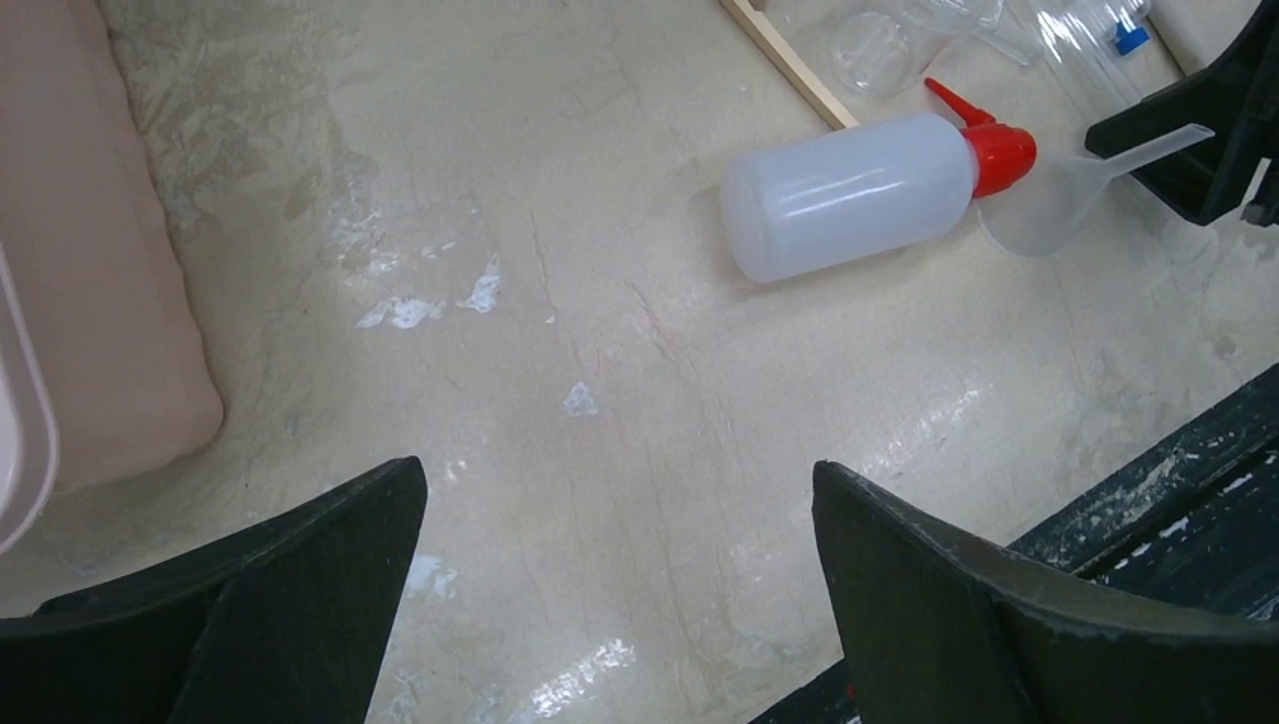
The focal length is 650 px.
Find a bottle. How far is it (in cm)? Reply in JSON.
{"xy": [858, 192], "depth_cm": 28.1}
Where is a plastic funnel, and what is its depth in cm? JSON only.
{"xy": [1032, 217], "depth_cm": 34.7}
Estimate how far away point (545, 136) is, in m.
0.320
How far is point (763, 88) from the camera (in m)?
0.333
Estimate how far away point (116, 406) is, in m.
0.210
